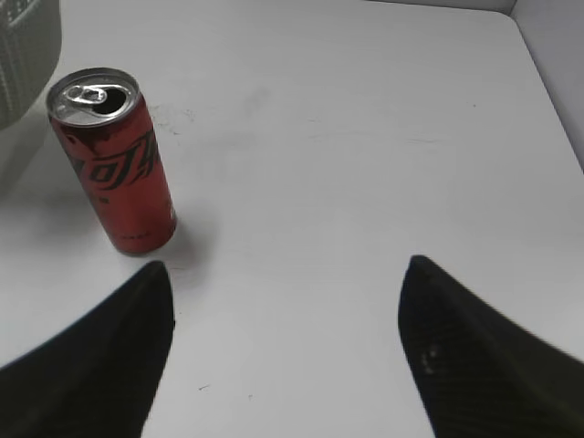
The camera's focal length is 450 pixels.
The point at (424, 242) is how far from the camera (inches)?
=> roughly 14.8 in
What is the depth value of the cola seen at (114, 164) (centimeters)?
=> roughly 28.0 cm
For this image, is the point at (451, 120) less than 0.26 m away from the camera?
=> no
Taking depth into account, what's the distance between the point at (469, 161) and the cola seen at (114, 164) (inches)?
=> roughly 12.8 in
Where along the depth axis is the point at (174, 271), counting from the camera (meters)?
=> roughly 0.350 m
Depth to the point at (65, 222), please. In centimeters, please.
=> roughly 37.7 cm
